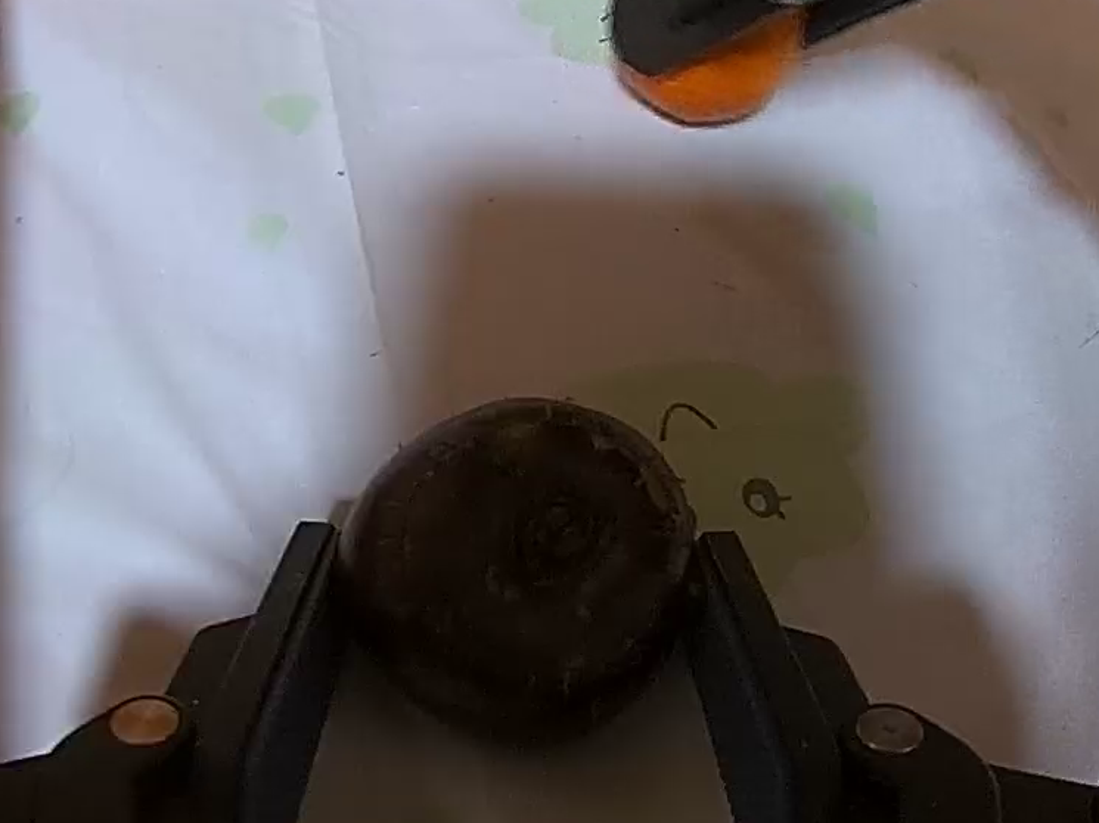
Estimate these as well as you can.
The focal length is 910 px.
Tapping the cloth @ (1064, 393) on its left edge sends it which way, toward the centre or away from the centre of the image?
away from the centre
To tow the cloth @ (1064, 393) closer to the centre of the photo, which side of it should the rope be tied to, right or left?
left
